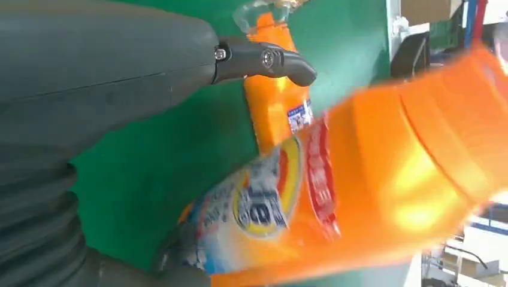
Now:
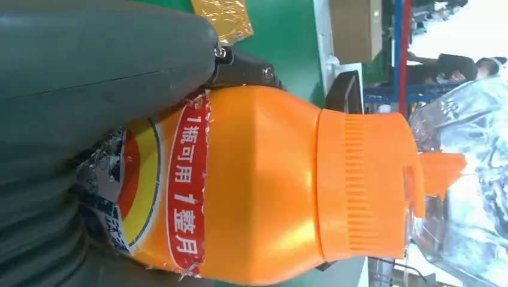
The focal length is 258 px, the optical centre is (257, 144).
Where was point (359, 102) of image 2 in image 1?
[427, 67]
